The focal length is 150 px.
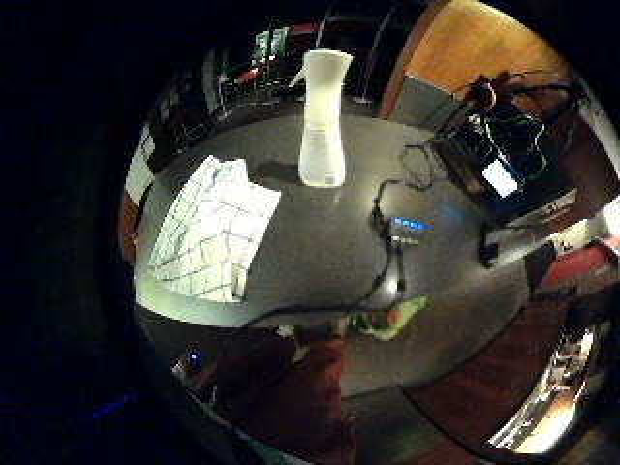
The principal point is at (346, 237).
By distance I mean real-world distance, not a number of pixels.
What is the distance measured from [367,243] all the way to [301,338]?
0.843 m

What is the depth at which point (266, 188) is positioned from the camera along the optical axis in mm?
313

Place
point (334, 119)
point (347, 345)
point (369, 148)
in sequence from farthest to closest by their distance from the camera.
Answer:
1. point (347, 345)
2. point (369, 148)
3. point (334, 119)

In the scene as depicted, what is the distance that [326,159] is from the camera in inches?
9.90

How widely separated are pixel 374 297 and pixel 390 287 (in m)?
0.037

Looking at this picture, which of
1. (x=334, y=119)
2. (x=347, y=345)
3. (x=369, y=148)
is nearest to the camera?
(x=334, y=119)

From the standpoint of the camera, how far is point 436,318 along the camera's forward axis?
106.7 cm

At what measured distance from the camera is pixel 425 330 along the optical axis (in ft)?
3.430

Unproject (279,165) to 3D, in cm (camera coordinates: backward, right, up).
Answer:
(-34.1, -17.7, 19.0)

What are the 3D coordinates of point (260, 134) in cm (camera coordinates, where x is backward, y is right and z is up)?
(-38.1, -29.4, 35.2)

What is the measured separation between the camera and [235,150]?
1.152ft

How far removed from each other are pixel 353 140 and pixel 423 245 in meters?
0.369

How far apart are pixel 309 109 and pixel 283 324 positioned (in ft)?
1.178

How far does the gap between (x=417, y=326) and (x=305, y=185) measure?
53.06 inches

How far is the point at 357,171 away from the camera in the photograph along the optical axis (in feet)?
1.183

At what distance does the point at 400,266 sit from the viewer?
0.292 metres

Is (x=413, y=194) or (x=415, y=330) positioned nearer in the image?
(x=413, y=194)

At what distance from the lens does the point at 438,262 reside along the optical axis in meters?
0.309

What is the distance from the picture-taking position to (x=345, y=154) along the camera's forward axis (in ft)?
1.244

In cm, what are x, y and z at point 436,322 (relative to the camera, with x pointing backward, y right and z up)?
(-105.8, 80.8, -76.6)

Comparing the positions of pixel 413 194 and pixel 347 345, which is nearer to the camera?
pixel 413 194

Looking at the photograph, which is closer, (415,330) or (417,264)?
(417,264)

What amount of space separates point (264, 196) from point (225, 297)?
0.747 ft
